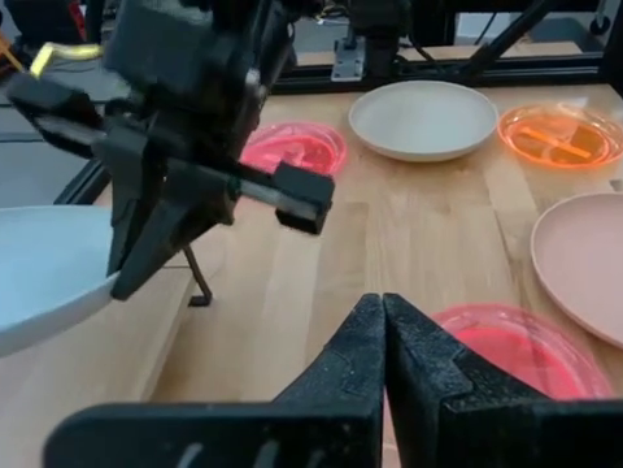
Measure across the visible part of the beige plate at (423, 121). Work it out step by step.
True size: about 19.3 cm
Opposite edges: (349, 121), (496, 121)
Size in pixels = 496 - 349 = 147 px
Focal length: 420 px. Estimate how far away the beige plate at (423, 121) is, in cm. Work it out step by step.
Depth = focal length * true size / size in pixels = 420 * 19.3 / 147 = 55.1 cm
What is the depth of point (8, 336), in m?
0.174
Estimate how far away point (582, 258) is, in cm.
39.7
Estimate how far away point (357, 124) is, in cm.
57.4
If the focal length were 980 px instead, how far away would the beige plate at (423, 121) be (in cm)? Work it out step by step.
Depth = focal length * true size / size in pixels = 980 * 19.3 / 147 = 128.7 cm
